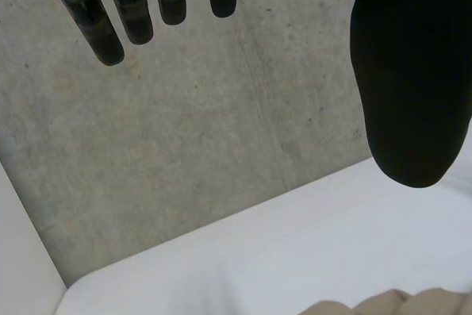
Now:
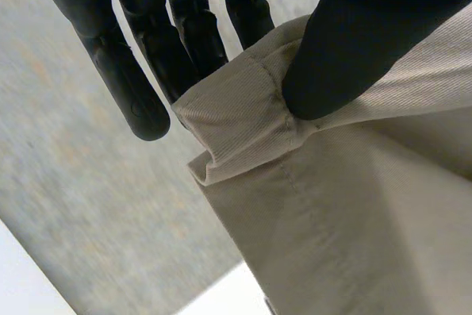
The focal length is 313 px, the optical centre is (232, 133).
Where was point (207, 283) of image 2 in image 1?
[164, 238]
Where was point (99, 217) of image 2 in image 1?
[78, 151]
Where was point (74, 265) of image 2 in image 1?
[44, 189]
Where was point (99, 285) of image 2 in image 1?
[64, 213]
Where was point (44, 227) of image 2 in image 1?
[23, 147]
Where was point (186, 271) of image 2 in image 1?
[148, 222]
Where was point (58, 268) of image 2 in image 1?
[29, 188]
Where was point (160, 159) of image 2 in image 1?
[149, 113]
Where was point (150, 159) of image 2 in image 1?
[139, 111]
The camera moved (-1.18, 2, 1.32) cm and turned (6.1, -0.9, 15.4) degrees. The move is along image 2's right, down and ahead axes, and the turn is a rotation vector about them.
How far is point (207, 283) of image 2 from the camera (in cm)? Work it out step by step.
Same point in image 1: (164, 238)
Lens distortion: small
Corrected for the turn = (164, 238) rotated by (-6.1, 0.9, -15.4) degrees = (202, 290)
Parallax in y = 290 - 283 = 7 px, too small to triangulate
Depth: about 69.1 cm
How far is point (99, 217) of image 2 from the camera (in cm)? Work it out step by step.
Same point in image 1: (78, 151)
Lens distortion: small
Corrected for the turn = (78, 151) rotated by (-6.1, 0.9, -15.4) degrees = (96, 224)
Parallax in y = 224 - 217 = 7 px, too small to triangulate
Depth: about 64.6 cm
